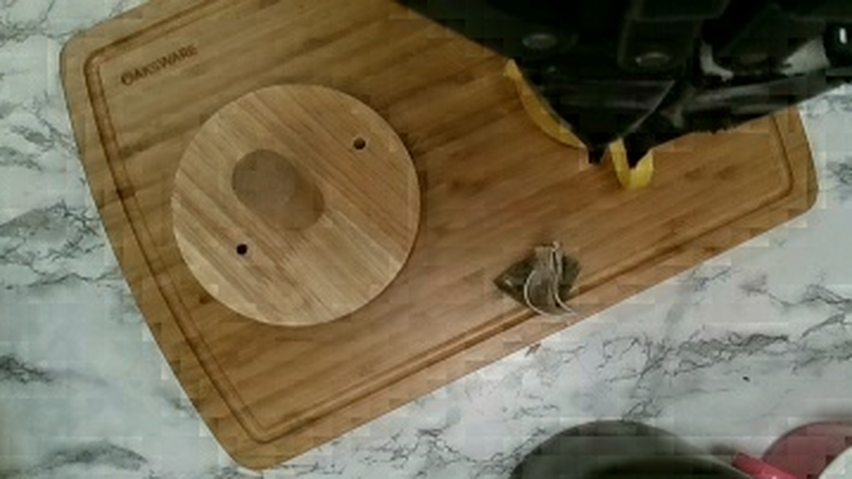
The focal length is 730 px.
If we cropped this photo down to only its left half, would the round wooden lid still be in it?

Yes.

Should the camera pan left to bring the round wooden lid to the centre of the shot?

Yes.

